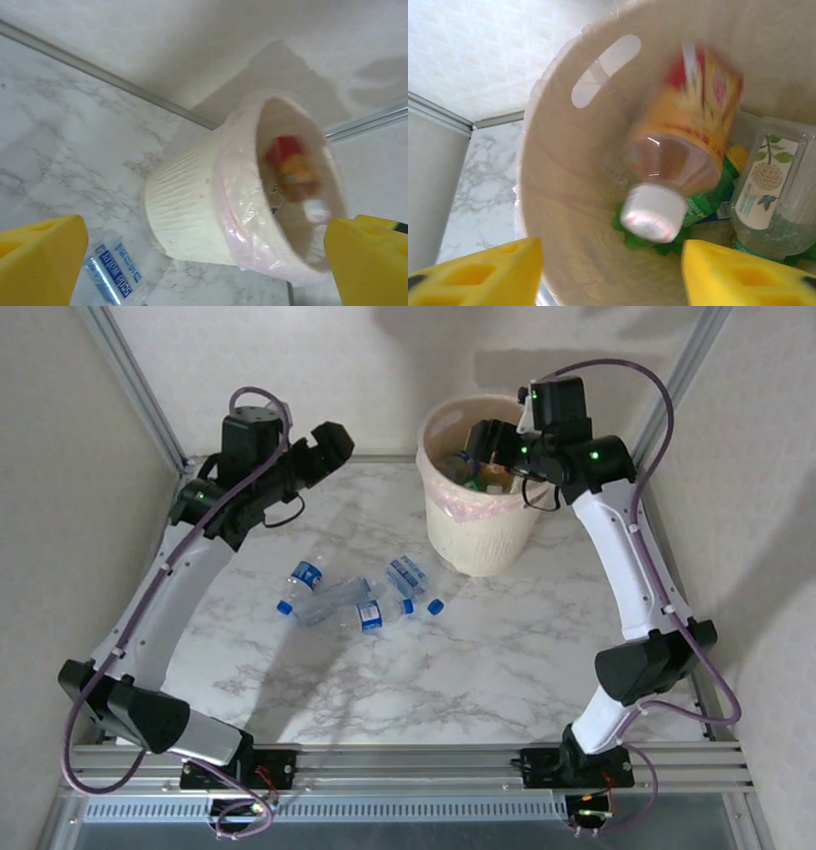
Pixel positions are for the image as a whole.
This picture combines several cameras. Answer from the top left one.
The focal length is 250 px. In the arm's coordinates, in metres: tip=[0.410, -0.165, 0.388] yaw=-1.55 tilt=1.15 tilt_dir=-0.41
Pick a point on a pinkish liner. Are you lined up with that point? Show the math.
Pinkish liner: pixel (239, 210)
Going straight down, the gripper lands at: (19, 259)
Gap right in the image: about 0.155 m
Gap up in the image: about 0.052 m
Image right, in the arm's axes = (cos(yaw), sin(yaw)) = (cos(-1.55), sin(-1.55)) = (0.021, -1.000)
Image up, in the arm's axes = (-sin(yaw), cos(yaw)) = (1.000, 0.021)
Move = gap right * image right + gap up * image up = 0.155 * (0.021, -1.000) + 0.052 * (1.000, 0.021) = (0.055, -0.154) m
New position = tip + move = (0.410, -0.165) + (0.055, -0.154) = (0.465, -0.319) m
Length of the move = sqrt(0.055^2 + (-0.154)^2) = 0.164 m
Lined up (within 0.02 m)? 0.164 >= 0.02, so no
